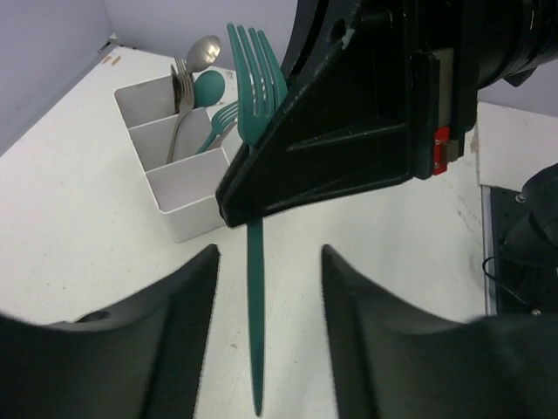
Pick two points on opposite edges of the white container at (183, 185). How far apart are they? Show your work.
Real size ≈ 19.2 cm
Edges: (161, 78), (219, 226)
Size in pixels = √((219 - 161)² + (226 - 78)²) = 159 px
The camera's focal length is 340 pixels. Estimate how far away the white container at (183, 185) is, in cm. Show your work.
Distance from the camera = focal length × real size / size in pixels = 340 × 19.2 / 159 = 41.1 cm
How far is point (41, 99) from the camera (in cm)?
57.9
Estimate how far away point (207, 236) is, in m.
0.440
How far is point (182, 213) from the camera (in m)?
0.388
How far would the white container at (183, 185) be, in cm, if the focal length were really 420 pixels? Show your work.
Distance from the camera = focal length × real size / size in pixels = 420 × 19.2 / 159 = 50.7 cm
